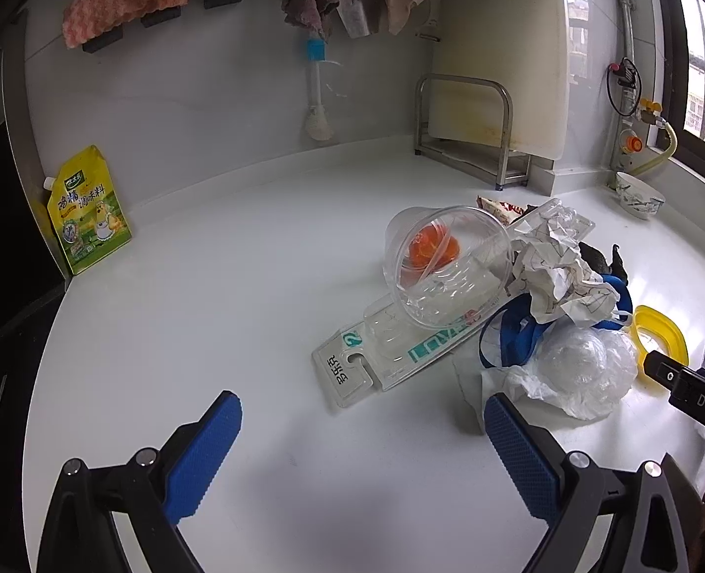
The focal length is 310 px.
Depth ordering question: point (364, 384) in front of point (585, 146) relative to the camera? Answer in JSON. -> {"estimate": true}
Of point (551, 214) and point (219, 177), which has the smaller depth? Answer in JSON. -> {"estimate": "point (551, 214)"}
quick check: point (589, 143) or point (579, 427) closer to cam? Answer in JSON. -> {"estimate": "point (579, 427)"}
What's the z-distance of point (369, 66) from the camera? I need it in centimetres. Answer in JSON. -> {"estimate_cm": 41.8}
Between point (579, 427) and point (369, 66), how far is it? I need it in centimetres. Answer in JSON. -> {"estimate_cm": 55.5}
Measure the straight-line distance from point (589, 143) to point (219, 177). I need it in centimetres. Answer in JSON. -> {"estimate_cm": 66.6}
